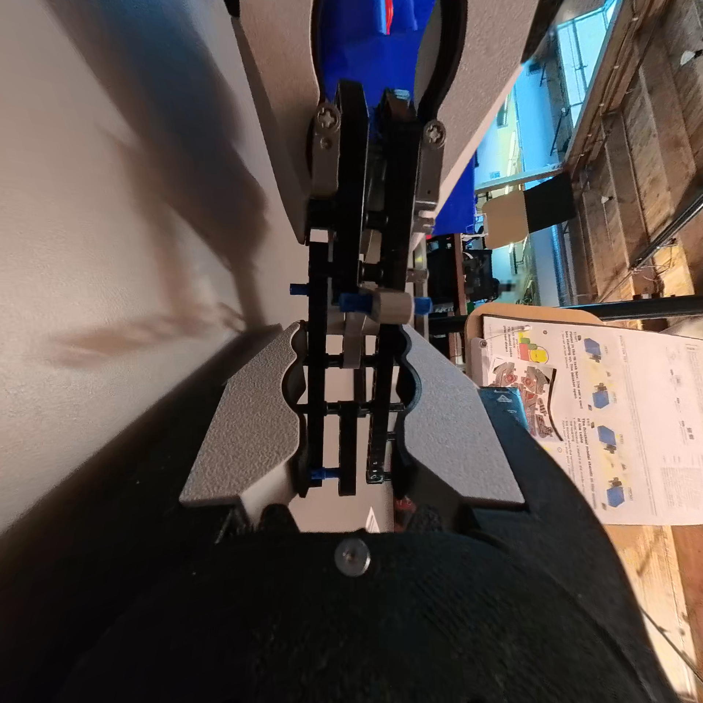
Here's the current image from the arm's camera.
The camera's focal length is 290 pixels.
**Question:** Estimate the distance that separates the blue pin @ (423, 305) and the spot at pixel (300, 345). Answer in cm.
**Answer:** 5.8 centimetres.

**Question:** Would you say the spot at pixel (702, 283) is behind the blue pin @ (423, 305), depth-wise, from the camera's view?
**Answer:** Yes.

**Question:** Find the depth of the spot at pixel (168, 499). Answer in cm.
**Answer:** 6.2 centimetres.

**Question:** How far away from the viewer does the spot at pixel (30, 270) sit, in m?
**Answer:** 0.067 metres.

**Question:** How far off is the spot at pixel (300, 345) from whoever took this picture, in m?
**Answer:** 0.120 metres.

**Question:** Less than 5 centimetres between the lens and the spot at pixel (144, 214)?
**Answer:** No.

